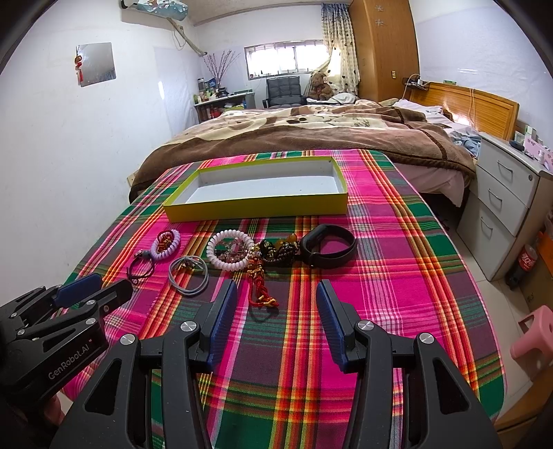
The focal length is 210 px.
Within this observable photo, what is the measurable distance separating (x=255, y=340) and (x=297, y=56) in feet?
10.82

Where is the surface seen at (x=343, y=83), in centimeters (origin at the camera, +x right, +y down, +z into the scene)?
(92.9, -201.6, 225.1)

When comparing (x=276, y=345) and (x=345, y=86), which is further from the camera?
(x=345, y=86)

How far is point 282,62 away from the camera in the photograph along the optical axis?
231.4 cm

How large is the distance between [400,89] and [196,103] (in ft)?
8.31

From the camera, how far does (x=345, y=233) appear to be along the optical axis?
240mm

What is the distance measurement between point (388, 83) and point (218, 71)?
2.28 metres

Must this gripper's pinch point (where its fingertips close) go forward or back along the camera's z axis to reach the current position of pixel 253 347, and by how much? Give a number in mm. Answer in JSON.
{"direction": "forward", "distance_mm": 28}

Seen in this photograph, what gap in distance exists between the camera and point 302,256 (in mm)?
224

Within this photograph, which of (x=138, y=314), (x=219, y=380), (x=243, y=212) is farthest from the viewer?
(x=243, y=212)

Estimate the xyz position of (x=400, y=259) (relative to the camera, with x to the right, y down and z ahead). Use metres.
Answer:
(0.142, 0.031, 0.208)

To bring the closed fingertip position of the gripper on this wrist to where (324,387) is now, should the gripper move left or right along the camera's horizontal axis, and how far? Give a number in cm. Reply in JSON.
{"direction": "right", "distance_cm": 3.5}

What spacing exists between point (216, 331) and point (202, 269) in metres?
0.17

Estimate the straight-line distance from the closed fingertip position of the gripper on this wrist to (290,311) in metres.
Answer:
0.07

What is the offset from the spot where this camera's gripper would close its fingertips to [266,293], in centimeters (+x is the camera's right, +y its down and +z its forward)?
(-0.9, 2.1, 6.5)

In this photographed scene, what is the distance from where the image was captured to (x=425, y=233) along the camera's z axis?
23.1cm

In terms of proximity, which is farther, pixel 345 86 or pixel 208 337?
pixel 345 86

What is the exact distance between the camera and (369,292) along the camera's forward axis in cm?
18.3

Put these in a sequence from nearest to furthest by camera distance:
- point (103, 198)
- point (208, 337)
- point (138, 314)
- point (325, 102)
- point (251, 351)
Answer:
1. point (208, 337)
2. point (251, 351)
3. point (138, 314)
4. point (103, 198)
5. point (325, 102)

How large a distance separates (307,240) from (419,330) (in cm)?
14.7

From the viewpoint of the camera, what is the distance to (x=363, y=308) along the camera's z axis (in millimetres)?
172

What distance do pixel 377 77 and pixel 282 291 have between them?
2.44 metres

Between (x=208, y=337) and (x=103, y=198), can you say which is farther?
(x=103, y=198)

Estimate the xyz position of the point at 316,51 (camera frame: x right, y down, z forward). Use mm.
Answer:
(585, -2511, 2120)

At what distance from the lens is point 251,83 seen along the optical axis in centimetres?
249.0

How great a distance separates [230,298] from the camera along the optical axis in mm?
103

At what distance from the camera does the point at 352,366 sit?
64mm
